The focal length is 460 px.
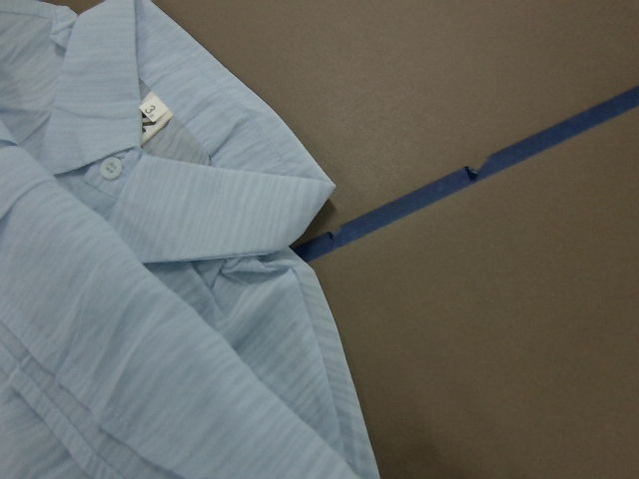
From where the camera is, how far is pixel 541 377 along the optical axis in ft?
0.60

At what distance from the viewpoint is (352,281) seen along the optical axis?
0.683 feet

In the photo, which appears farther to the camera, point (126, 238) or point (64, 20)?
point (64, 20)

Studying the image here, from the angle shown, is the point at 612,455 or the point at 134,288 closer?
the point at 612,455

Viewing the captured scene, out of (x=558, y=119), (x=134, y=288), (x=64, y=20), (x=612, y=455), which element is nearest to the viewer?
(x=612, y=455)

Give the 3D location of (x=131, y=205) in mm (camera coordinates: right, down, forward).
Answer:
(-97, -17, 237)

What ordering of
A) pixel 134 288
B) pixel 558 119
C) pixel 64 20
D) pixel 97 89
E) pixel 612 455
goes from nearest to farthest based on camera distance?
pixel 612 455
pixel 134 288
pixel 558 119
pixel 97 89
pixel 64 20

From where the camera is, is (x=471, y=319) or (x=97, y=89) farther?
(x=97, y=89)

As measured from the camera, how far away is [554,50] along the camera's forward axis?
0.24m

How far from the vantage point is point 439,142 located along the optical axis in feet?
0.76

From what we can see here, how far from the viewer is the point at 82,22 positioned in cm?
29.8

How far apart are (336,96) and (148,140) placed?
0.11m

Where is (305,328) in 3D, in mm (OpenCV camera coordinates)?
(-7, 39, 199)

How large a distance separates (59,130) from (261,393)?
0.641 feet

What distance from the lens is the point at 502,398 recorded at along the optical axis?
7.16 inches

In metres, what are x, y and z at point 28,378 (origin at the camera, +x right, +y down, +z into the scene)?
(-0.128, 0.062, 0.202)

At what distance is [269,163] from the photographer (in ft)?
0.76

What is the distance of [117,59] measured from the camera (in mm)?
281

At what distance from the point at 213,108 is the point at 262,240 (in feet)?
0.31

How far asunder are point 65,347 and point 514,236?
0.673ft

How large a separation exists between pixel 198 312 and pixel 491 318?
127 millimetres

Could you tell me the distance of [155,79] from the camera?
0.27m

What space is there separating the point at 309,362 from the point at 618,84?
0.21 m
